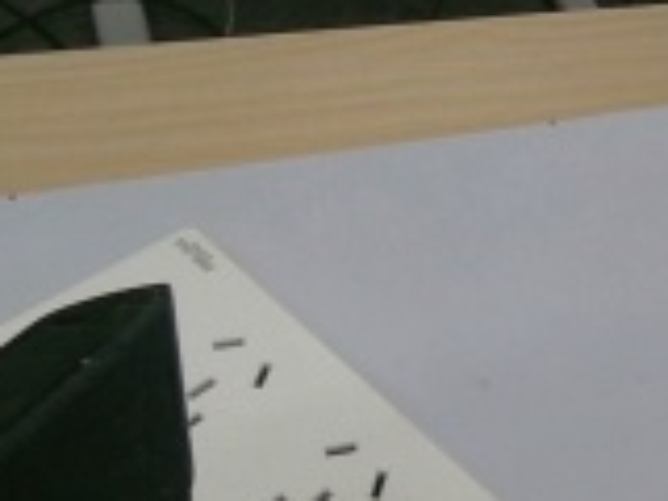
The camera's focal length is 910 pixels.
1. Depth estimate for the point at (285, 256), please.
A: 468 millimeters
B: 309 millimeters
B
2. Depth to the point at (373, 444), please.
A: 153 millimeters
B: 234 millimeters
B
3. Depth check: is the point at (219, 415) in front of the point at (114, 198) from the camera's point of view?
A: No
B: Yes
B
